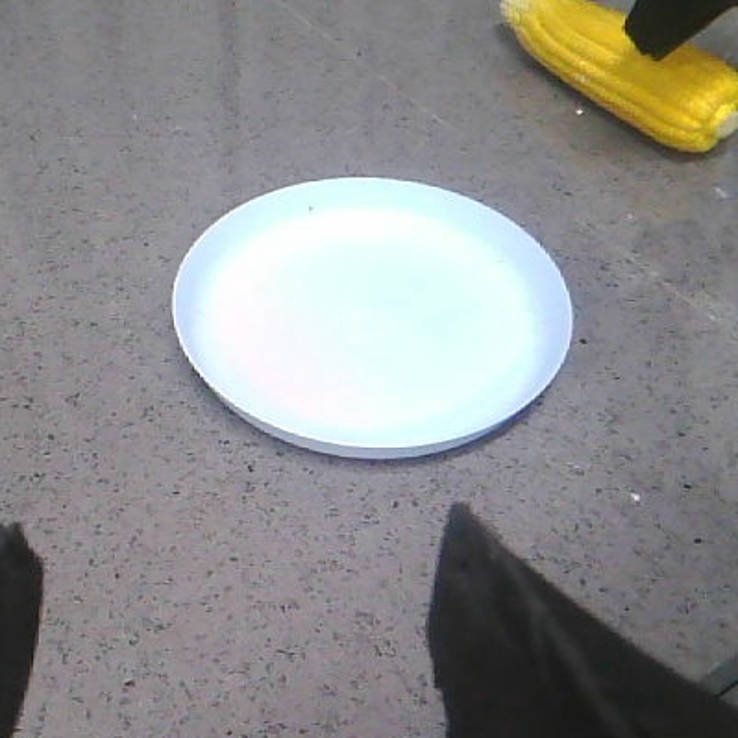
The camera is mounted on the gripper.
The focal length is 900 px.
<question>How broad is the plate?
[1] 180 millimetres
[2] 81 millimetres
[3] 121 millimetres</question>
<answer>[1] 180 millimetres</answer>
